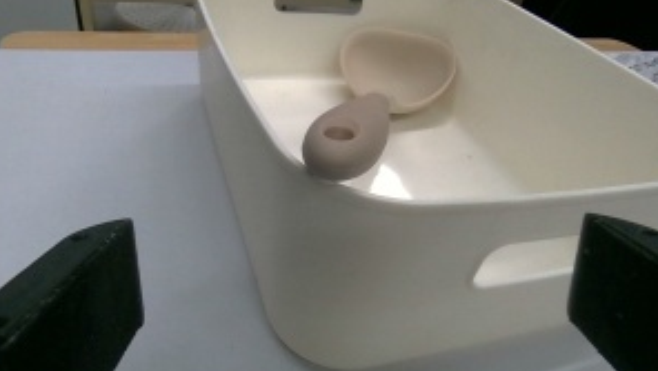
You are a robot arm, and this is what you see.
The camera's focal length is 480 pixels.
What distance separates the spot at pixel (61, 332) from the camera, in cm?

6.5 cm.

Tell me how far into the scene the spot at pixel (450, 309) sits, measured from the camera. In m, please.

0.176 m.

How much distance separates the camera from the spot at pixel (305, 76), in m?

0.392 m.

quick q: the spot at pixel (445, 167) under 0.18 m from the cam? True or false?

False.

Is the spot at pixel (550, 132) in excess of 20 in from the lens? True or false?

False.

